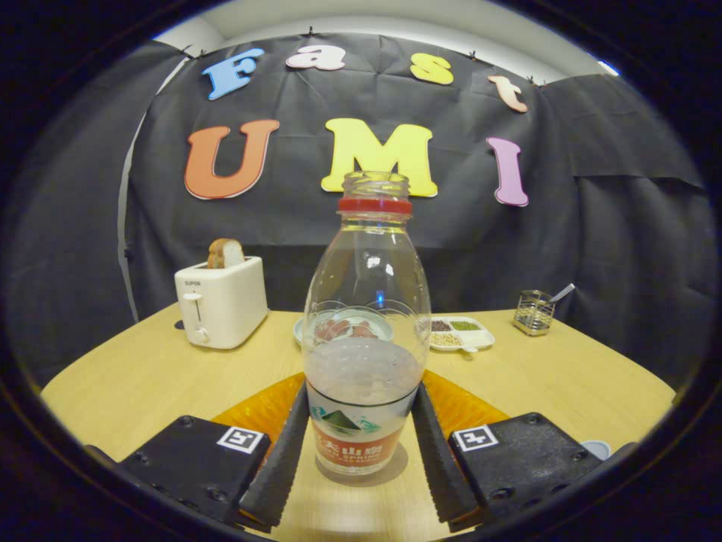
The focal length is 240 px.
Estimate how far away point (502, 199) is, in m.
0.688
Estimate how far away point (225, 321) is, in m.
0.395
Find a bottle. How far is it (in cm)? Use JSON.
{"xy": [367, 322], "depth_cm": 9.0}
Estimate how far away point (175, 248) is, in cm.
63.7
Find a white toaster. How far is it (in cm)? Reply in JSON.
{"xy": [222, 302], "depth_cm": 39.3}
